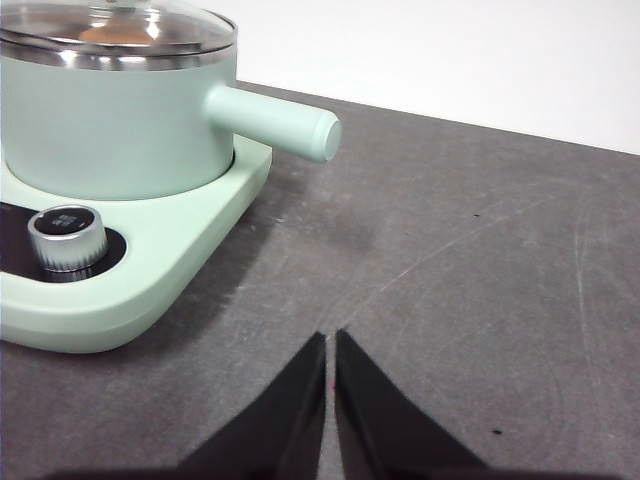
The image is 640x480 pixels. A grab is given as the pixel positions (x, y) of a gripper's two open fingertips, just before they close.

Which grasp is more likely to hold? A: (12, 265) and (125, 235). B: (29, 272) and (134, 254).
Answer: A

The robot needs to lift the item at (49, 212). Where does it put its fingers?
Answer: [[7, 255], [127, 236]]

